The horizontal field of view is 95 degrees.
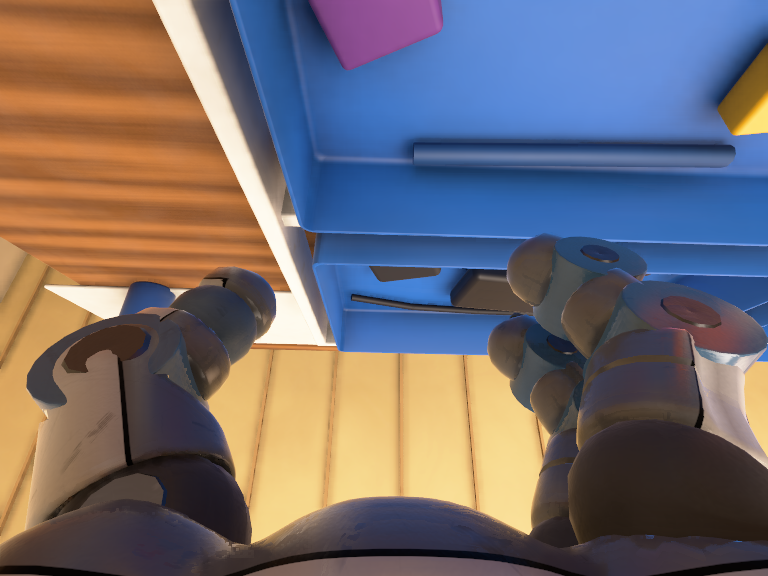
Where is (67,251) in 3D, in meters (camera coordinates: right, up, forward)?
(-0.429, 0.049, 0.475)

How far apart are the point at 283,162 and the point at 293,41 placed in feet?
0.235

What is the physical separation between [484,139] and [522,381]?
0.680 feet

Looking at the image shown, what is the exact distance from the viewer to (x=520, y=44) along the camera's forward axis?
20.0cm

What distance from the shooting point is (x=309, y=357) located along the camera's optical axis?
1.151 m

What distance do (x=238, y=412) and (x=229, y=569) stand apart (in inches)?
46.18

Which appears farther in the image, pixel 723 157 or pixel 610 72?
pixel 723 157

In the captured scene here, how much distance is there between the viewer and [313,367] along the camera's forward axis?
1137 mm

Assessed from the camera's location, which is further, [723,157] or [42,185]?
[42,185]

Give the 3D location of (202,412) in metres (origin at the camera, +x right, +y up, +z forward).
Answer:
(-0.035, -0.024, 0.067)

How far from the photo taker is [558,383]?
96 mm

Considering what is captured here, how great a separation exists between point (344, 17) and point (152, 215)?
0.344m

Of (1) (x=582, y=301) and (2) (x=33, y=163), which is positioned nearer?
(1) (x=582, y=301)

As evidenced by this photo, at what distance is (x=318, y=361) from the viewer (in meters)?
1.146

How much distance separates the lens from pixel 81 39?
23.3cm

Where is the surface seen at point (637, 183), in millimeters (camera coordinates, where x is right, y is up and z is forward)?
(201, 83, 278)

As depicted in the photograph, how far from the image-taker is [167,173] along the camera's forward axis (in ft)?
1.121

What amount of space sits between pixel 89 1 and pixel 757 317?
26.68 inches

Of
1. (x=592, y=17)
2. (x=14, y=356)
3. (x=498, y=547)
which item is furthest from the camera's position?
(x=14, y=356)

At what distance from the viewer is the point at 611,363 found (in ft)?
0.204

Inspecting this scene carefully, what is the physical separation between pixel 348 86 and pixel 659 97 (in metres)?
0.202

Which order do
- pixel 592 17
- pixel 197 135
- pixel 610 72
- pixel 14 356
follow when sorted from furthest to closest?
pixel 14 356 > pixel 197 135 > pixel 610 72 > pixel 592 17

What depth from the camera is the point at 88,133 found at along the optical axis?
0.986 ft
